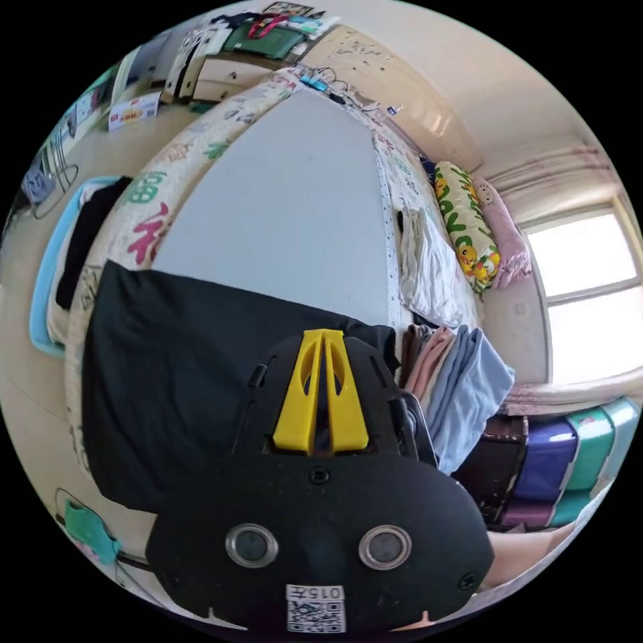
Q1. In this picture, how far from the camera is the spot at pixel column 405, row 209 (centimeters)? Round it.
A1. 50 centimeters.

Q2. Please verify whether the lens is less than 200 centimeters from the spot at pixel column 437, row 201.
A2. Yep.

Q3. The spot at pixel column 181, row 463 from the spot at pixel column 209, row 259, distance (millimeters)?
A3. That's roughly 255 millimeters.

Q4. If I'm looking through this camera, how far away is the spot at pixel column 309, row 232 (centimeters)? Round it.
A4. Close to 30 centimeters.

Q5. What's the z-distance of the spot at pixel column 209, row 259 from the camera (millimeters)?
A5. Close to 207 millimeters.

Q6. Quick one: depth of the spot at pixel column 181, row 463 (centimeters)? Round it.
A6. Approximately 14 centimeters.

